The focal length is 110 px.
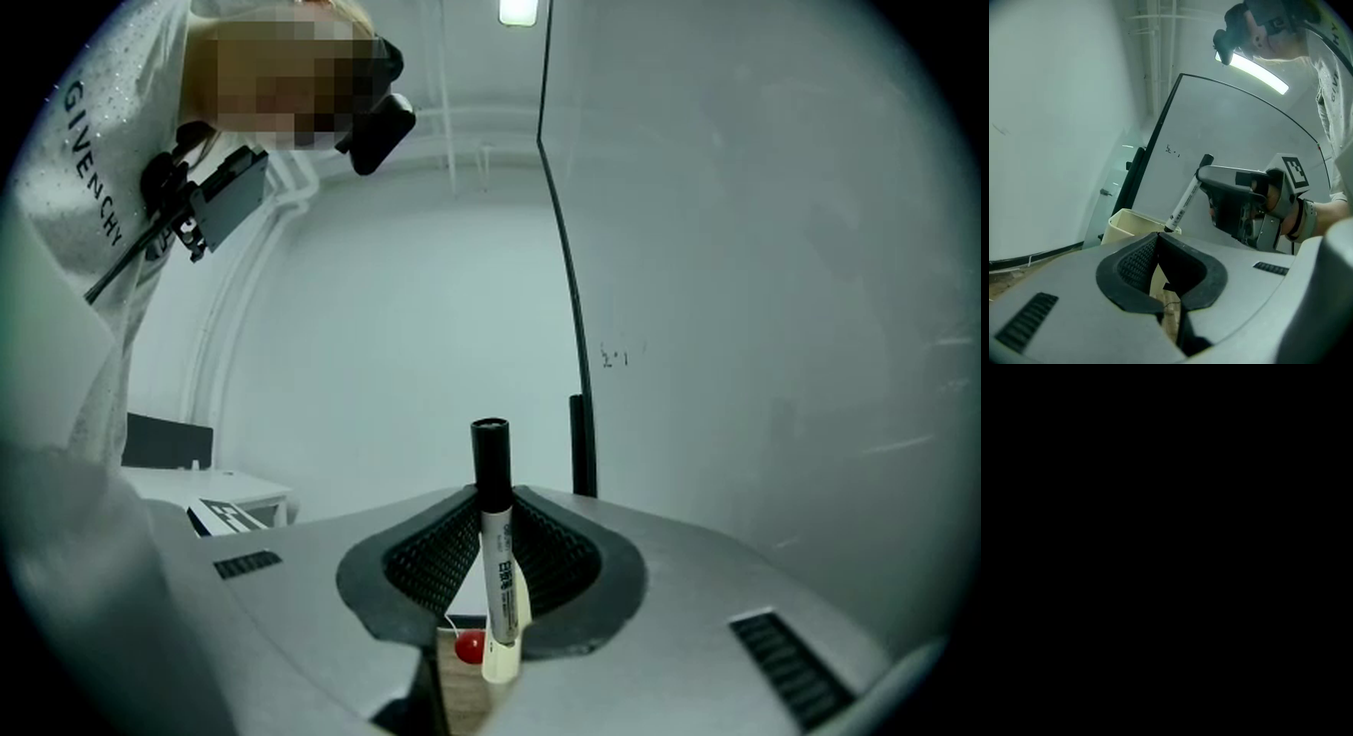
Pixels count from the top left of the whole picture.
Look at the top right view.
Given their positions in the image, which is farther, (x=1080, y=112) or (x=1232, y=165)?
(x=1080, y=112)

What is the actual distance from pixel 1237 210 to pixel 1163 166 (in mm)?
211

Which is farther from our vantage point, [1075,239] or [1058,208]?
[1075,239]

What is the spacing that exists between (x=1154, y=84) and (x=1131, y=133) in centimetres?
131.8

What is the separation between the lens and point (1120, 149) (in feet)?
6.322

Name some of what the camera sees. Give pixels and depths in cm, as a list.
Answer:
- cream pen box [1125, 224]: 20.1 cm

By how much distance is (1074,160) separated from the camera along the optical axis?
0.989 meters

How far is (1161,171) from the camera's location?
0.296 metres

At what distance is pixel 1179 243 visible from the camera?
8.4cm

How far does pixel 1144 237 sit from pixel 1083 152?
1555mm

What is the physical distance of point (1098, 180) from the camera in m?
1.530

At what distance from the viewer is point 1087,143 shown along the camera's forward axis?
110.9cm

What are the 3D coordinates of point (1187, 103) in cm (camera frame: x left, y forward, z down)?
(-7.5, 39.4, -32.9)

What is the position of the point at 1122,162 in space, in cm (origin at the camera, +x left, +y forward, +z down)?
(98.0, 200.7, -40.1)

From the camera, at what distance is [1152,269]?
0.297ft

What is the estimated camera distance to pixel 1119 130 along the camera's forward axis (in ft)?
5.580

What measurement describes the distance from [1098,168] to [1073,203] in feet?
2.123
